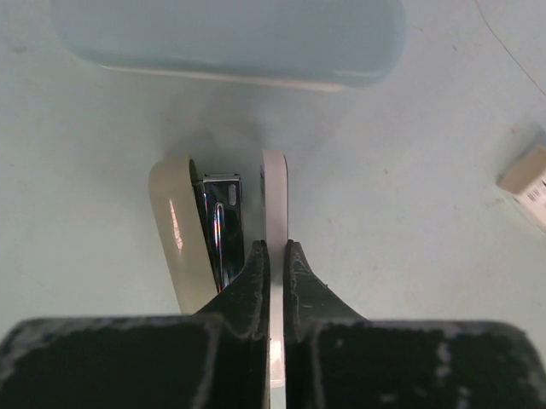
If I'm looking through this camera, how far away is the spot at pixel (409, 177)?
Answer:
Estimated at 18.6 centimeters.
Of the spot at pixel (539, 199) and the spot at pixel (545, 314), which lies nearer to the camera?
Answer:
The closer one is the spot at pixel (539, 199).
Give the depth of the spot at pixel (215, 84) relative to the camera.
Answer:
I'd say 15.2 centimeters.
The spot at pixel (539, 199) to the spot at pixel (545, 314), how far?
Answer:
~10.3 centimeters
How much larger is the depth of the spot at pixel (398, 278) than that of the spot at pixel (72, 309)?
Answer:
About 3.9 centimeters further away.
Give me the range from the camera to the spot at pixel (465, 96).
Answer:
The spot at pixel (465, 96) sits about 18.1 centimeters away.
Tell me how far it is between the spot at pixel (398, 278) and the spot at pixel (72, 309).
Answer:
Best guess: 16.3 centimeters.
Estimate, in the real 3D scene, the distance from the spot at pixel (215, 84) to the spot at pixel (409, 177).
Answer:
Roughly 10.6 centimeters in a straight line.
